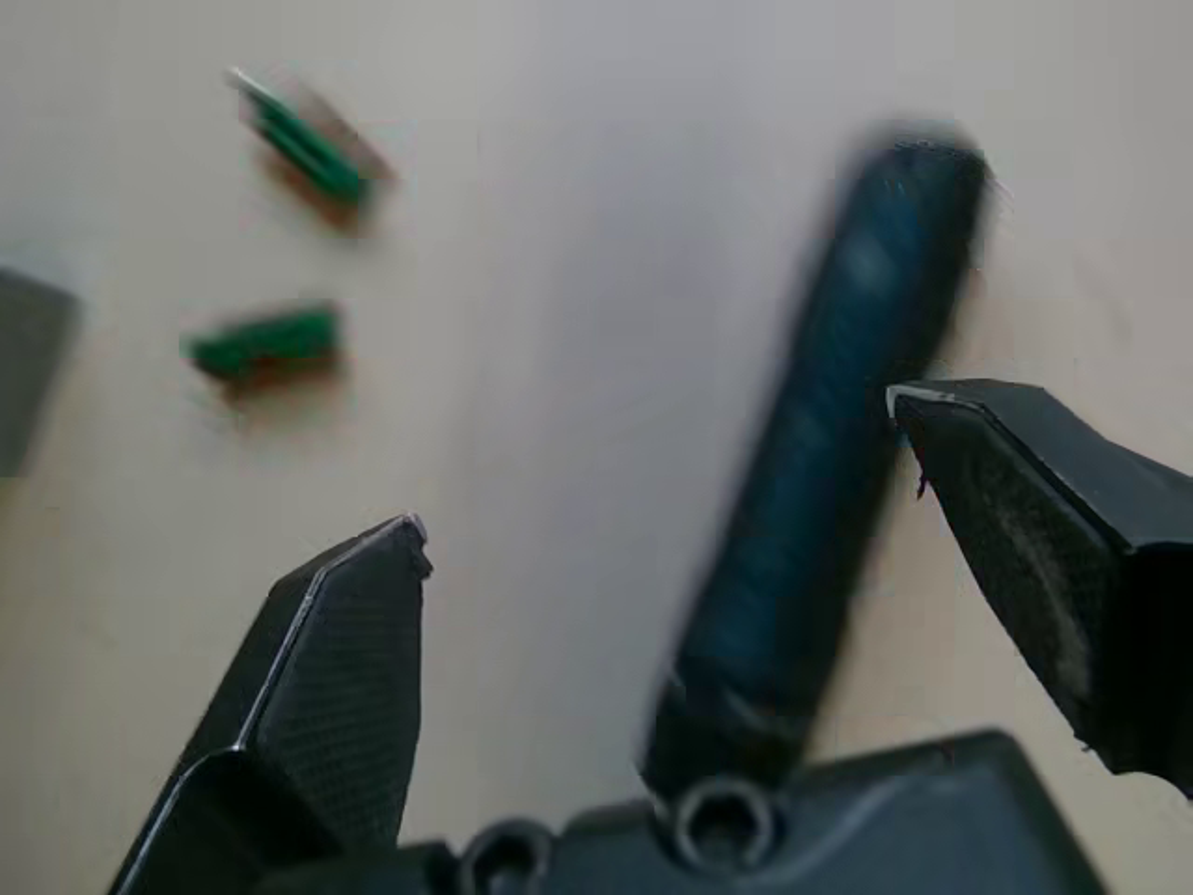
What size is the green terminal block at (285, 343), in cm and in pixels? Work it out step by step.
True size ≈ 4.5 cm
Edges: (194, 365), (337, 331)
Size in the image = √((337 - 194)² + (365 - 331)²) = 147 px
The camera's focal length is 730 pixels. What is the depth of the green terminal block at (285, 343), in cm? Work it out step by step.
Distance from the camera = focal length × true size / size in the image = 730 × 4.5 / 147 = 22.3 cm
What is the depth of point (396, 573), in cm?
9.8
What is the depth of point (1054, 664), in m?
0.072
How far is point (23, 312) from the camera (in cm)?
21.7
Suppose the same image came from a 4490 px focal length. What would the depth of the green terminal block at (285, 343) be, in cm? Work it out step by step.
Distance from the camera = focal length × true size / size in the image = 4490 × 4.5 / 147 = 137.4 cm
